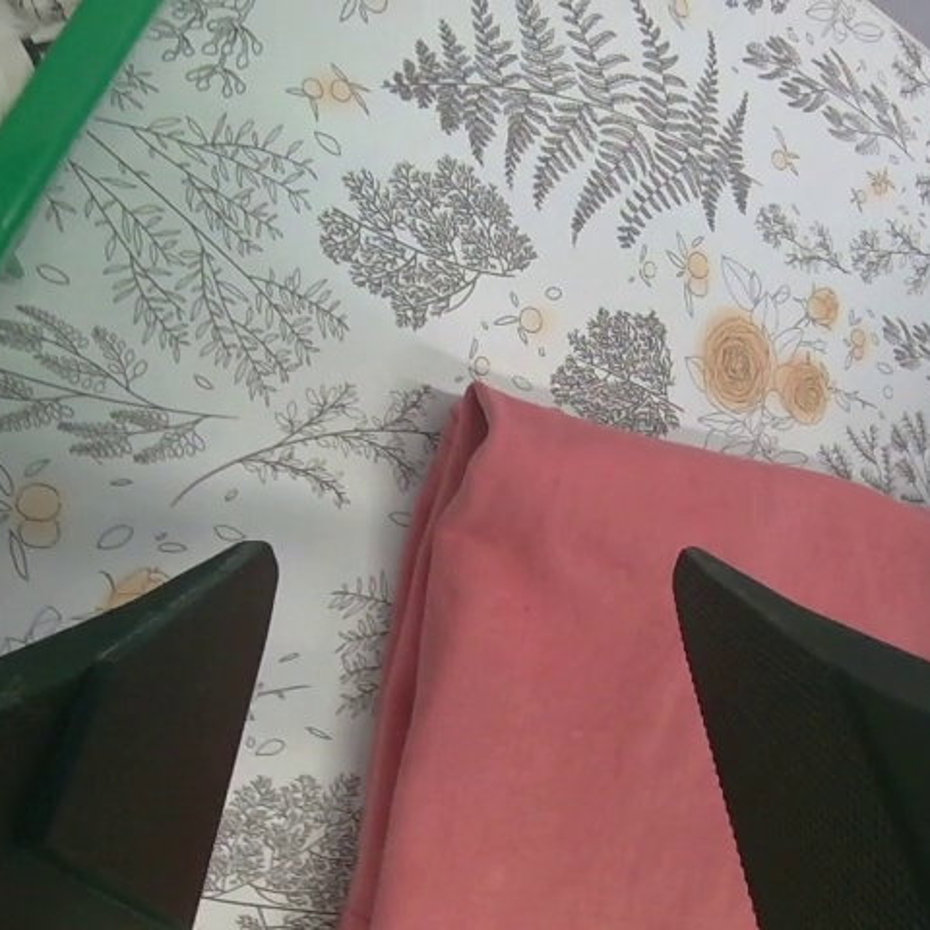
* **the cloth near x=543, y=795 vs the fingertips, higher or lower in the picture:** lower
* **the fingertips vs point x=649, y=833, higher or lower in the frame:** higher
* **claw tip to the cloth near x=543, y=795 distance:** 125 mm
